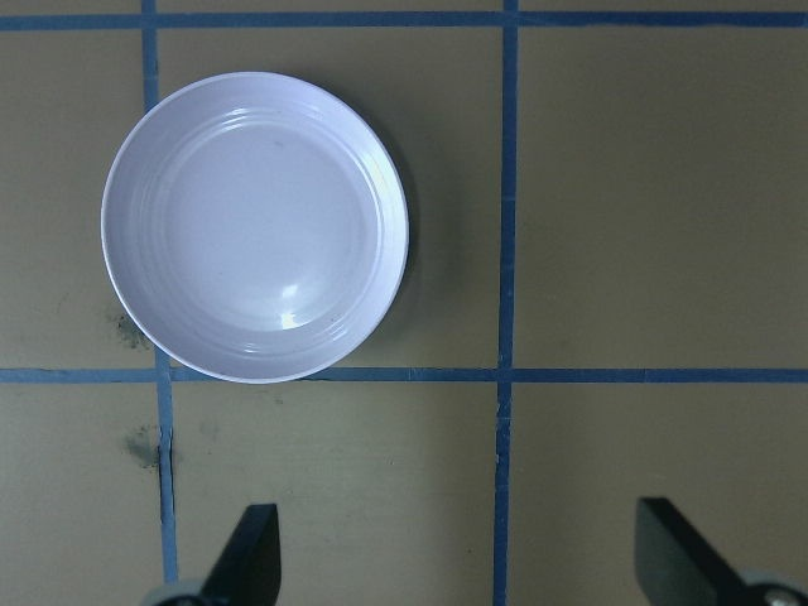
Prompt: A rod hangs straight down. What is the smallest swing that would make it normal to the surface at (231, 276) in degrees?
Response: 1 degree.

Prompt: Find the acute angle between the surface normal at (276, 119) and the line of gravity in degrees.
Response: 24 degrees.

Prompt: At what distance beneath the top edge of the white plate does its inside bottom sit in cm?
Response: 2.3 cm.

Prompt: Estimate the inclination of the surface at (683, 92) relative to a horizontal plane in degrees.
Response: 0 degrees.

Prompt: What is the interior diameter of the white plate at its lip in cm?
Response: 19.1 cm.

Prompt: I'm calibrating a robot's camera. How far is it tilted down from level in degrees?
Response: 84 degrees.

